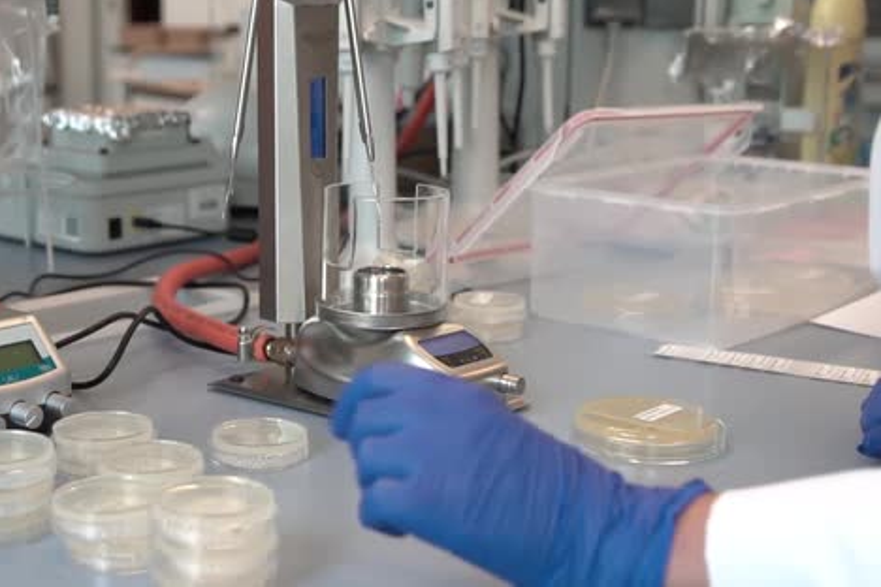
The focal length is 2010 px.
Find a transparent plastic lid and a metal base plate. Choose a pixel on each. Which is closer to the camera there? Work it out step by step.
Transparent plastic lid: pixel (605, 151), depth ≈ 174.0 cm
Metal base plate: pixel (290, 394), depth ≈ 138.9 cm
Depths: 138.9 < 174.0
Closer: metal base plate
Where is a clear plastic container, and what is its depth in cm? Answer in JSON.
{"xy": [701, 249], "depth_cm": 156.3}
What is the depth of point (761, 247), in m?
1.576
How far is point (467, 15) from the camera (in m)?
1.749
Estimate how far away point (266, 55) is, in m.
1.398
